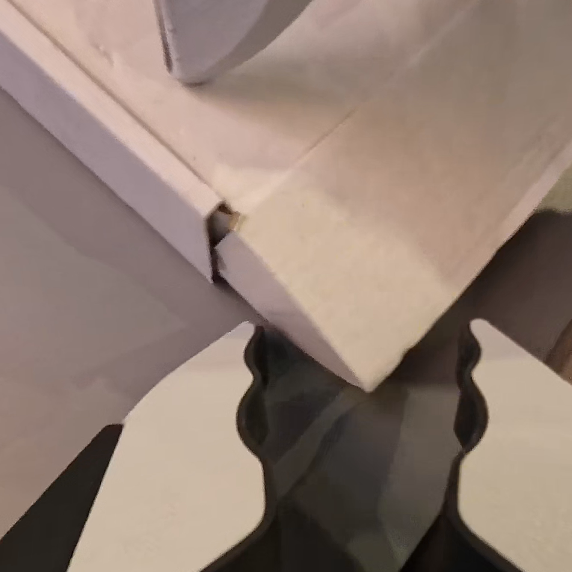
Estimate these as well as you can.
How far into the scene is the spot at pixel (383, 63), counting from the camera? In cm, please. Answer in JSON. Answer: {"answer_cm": 11.9}
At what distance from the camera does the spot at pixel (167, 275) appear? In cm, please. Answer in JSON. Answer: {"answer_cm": 15.3}
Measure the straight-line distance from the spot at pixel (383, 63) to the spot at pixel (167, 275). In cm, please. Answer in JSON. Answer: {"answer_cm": 8.2}
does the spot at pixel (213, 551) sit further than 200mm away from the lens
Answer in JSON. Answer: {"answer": false}
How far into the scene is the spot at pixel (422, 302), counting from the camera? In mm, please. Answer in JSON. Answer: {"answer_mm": 114}
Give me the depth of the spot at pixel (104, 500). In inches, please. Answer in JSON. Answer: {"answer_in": 3.0}
